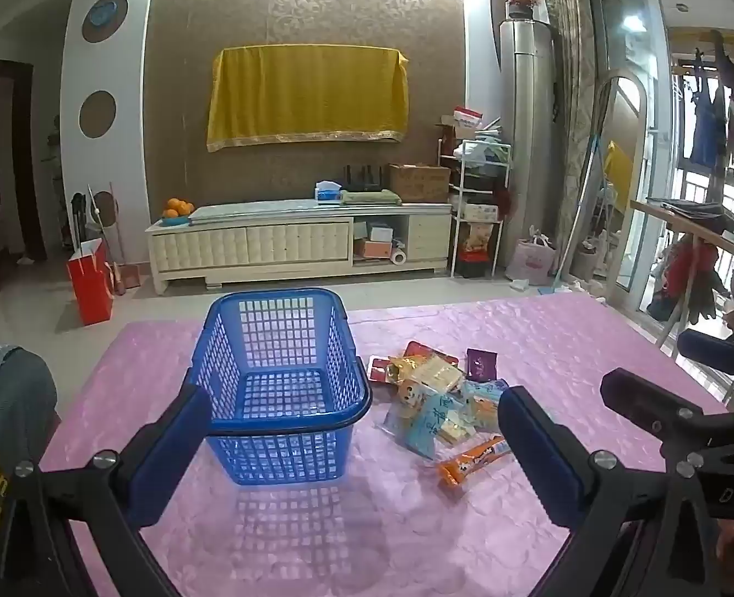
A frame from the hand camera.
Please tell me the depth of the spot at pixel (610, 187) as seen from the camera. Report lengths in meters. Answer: 2.03
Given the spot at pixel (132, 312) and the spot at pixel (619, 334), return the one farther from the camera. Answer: spot at pixel (132, 312)
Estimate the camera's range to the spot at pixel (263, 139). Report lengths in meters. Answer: 1.64
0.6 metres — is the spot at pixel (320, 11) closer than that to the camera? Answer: No.
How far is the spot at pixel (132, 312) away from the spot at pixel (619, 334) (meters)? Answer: 1.93
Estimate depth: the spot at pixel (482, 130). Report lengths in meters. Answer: 1.70
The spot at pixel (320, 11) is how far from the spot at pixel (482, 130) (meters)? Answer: 1.19
